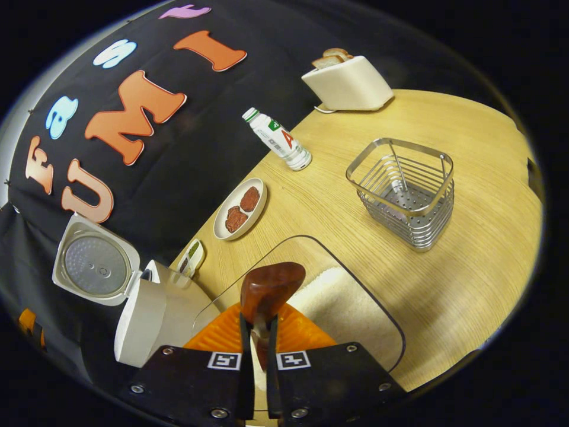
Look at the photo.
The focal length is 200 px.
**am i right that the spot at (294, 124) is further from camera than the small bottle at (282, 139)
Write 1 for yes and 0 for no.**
1

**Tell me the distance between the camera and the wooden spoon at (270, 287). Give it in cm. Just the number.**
7.1

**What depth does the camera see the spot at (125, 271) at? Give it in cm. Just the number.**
33.1

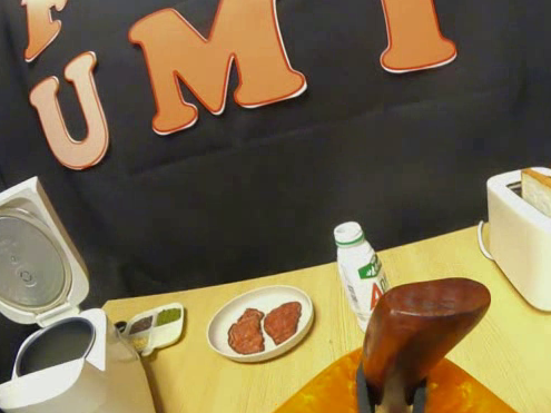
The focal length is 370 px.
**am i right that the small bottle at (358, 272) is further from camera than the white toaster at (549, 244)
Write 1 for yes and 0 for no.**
1

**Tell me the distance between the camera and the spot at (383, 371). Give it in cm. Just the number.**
8.7

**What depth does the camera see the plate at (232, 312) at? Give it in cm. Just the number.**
65.3

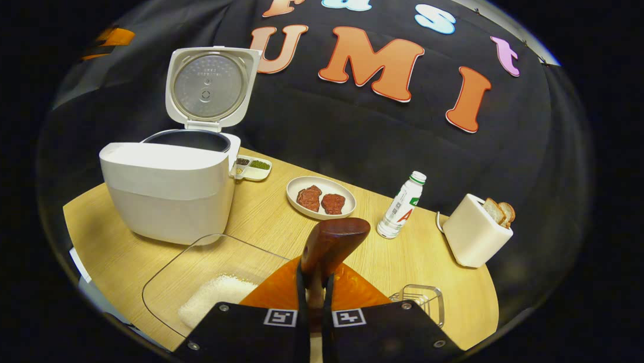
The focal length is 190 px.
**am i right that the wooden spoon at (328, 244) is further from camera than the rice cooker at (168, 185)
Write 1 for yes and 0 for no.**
0

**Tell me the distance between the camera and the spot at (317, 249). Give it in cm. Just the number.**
8.0

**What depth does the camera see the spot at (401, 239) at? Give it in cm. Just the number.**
44.2

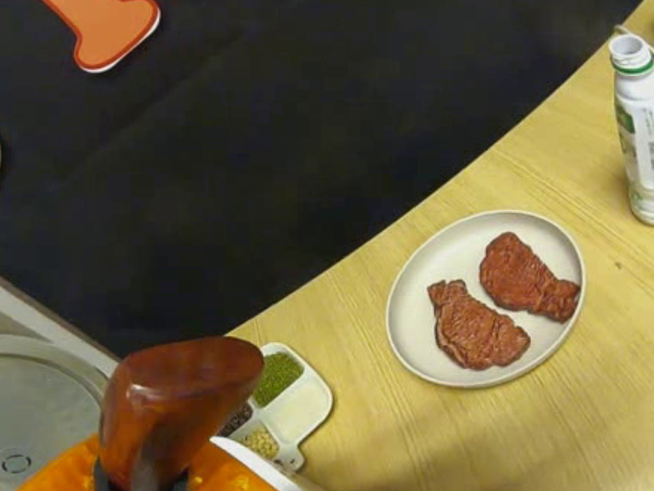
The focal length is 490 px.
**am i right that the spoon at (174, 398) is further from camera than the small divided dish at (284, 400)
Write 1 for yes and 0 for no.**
0

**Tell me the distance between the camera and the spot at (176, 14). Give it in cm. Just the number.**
44.7

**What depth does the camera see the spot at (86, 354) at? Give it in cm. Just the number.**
24.3

